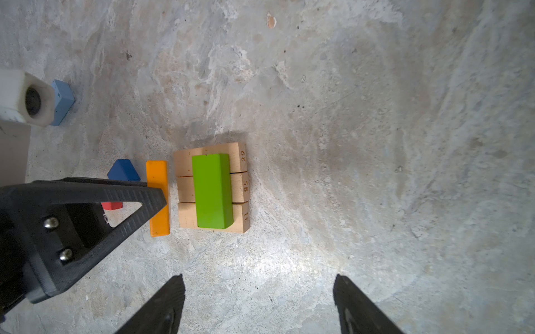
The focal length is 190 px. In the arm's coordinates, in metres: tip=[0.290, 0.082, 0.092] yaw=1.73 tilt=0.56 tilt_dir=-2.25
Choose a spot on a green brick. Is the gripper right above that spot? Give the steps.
Green brick: pixel (212, 191)
Spot straight below the gripper: (290, 234)
Error right in the image ~ -0.060 m
Error up in the image ~ 0.038 m
Image right, in the arm's axes = (cos(yaw), sin(yaw)) = (cos(1.73), sin(1.73)) = (-0.159, 0.987)
Image up, in the arm's axes = (-sin(yaw), cos(yaw)) = (-0.987, -0.159)
Move = error right * image right + error up * image up = -0.060 * (-0.159, 0.987) + 0.038 * (-0.987, -0.159) = (-0.028, -0.065) m
Goal = tip + move = (0.290, 0.082) + (-0.028, -0.065) = (0.262, 0.017) m
Length of the move = sqrt((-0.028)**2 + (-0.065)**2) = 0.071 m
Lined up (within 0.02 m)? 0.071 >= 0.02, so no
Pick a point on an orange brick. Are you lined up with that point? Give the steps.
Orange brick: pixel (157, 173)
Spot straight below the gripper: (290, 234)
Error right in the image ~ -0.096 m
Error up in the image ~ 0.053 m
Image right, in the arm's axes = (cos(yaw), sin(yaw)) = (cos(1.73), sin(1.73)) = (-0.159, 0.987)
Image up, in the arm's axes = (-sin(yaw), cos(yaw)) = (-0.987, -0.159)
Move = error right * image right + error up * image up = -0.096 * (-0.159, 0.987) + 0.053 * (-0.987, -0.159) = (-0.037, -0.103) m
Goal = tip + move = (0.290, 0.082) + (-0.037, -0.103) = (0.253, -0.021) m
Length of the move = sqrt((-0.037)**2 + (-0.103)**2) = 0.109 m
Lined up (within 0.02 m)? 0.109 >= 0.02, so no
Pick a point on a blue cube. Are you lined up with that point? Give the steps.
Blue cube: pixel (123, 170)
Spot straight below the gripper: (290, 234)
Error right in the image ~ -0.195 m
Error up in the image ~ 0.055 m
Image right, in the arm's axes = (cos(yaw), sin(yaw)) = (cos(1.73), sin(1.73)) = (-0.159, 0.987)
Image up, in the arm's axes = (-sin(yaw), cos(yaw)) = (-0.987, -0.159)
Move = error right * image right + error up * image up = -0.195 * (-0.159, 0.987) + 0.055 * (-0.987, -0.159) = (-0.023, -0.201) m
Goal = tip + move = (0.290, 0.082) + (-0.023, -0.201) = (0.267, -0.119) m
Length of the move = sqrt((-0.023)**2 + (-0.201)**2) = 0.202 m
Lined up (within 0.02 m)? 0.202 >= 0.02, so no
